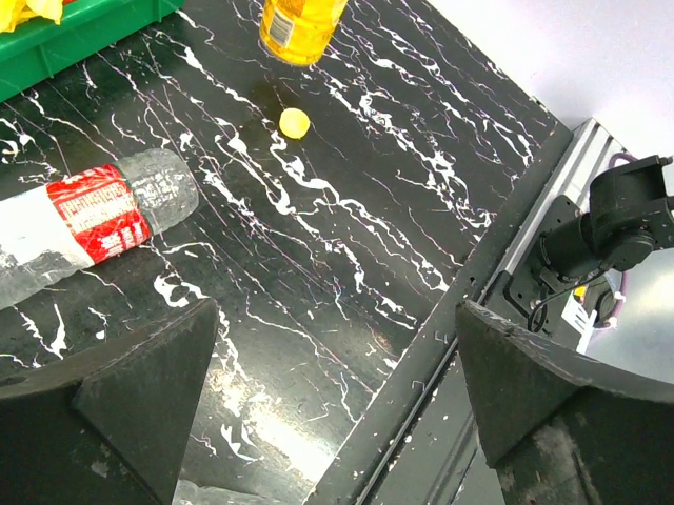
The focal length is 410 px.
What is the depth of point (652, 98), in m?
0.605
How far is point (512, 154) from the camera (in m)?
0.555
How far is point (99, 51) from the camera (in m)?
0.386
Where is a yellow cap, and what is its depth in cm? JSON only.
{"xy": [293, 123], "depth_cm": 42.2}
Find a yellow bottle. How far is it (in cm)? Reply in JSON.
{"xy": [296, 26], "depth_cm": 36.9}
